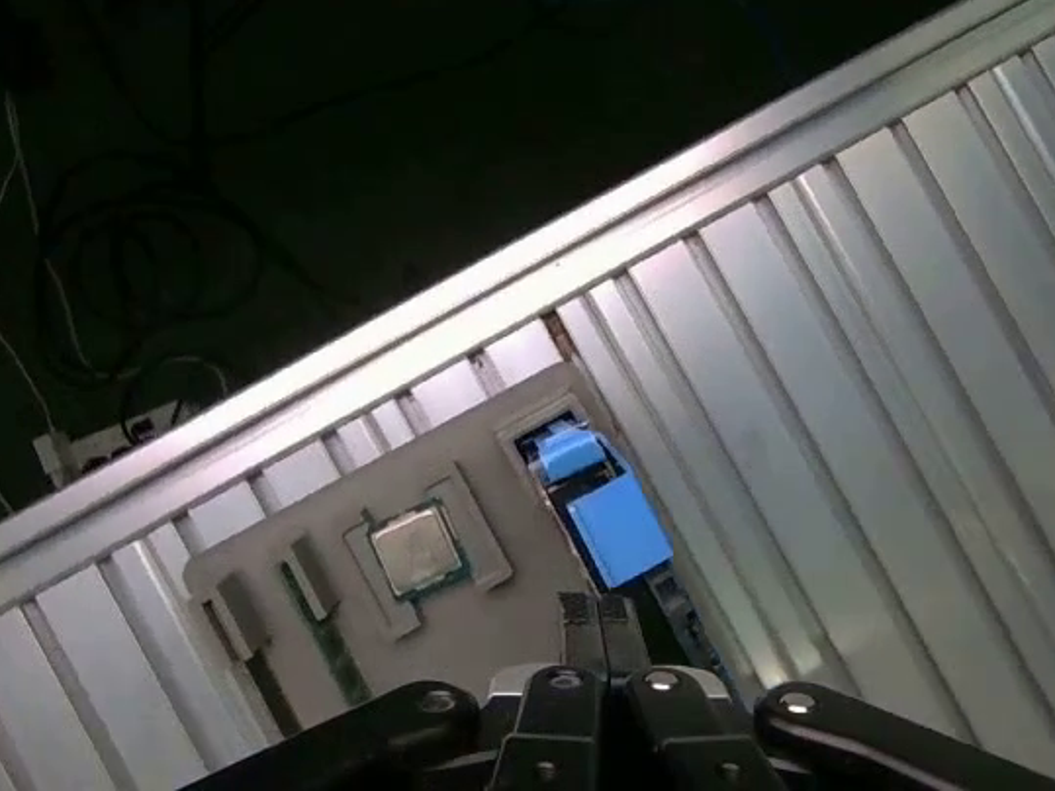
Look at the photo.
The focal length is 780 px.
The real width of the processor chip is roughly 3.4 centimetres.
From the viewpoint of this photo, the processor chip is 34.7 centimetres away.
